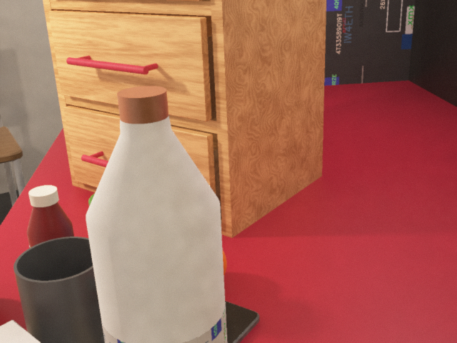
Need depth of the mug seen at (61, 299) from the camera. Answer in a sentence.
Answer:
The distance between the lens and the mug seen at (61, 299) is 515mm.
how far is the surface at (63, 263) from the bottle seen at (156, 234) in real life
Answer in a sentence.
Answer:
The distance of the bottle seen at (156, 234) from the surface at (63, 263) is about 309mm.
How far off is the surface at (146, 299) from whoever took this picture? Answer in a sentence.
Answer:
Seen from the camera, the surface at (146, 299) lies at a depth of 338mm.
